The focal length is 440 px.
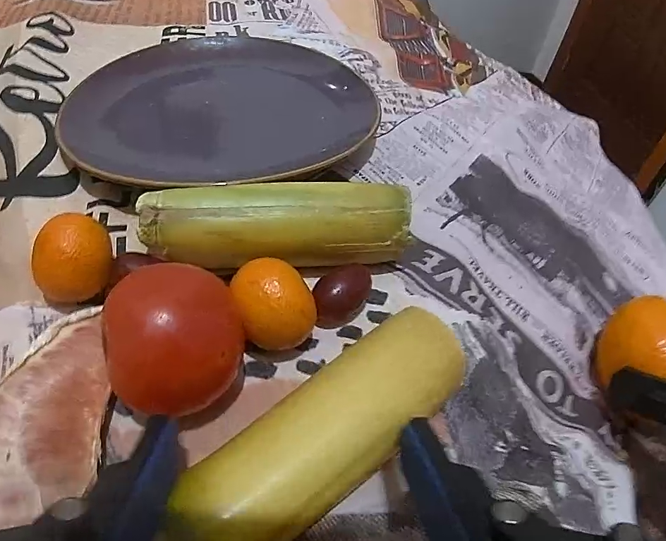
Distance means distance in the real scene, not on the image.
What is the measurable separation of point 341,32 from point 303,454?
1.362ft

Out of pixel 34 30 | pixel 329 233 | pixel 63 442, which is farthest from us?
pixel 34 30

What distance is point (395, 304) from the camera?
0.183 meters

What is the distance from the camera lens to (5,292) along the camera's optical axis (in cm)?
15.2

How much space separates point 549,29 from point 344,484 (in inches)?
95.11

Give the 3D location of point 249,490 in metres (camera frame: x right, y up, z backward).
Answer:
(-0.020, -0.054, -0.095)

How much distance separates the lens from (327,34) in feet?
1.232

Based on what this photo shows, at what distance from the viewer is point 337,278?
172 mm

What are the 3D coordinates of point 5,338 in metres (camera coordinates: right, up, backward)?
(-0.132, -0.024, -0.138)

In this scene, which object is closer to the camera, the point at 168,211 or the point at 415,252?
the point at 168,211

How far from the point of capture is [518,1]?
1.590m

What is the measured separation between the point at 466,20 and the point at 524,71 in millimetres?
582

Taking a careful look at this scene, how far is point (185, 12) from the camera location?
387mm

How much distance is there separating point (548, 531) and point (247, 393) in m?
0.107

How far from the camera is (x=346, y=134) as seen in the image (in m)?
0.234

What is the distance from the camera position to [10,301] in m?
0.150

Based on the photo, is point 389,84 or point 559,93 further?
point 559,93

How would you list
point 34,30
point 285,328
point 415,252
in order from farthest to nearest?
1. point 34,30
2. point 415,252
3. point 285,328

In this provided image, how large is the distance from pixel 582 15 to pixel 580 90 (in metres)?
0.397

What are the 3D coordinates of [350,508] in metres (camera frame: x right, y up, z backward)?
(0.007, -0.072, -0.118)

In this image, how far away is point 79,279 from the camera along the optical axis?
0.147 metres

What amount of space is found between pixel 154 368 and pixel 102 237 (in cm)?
7.2
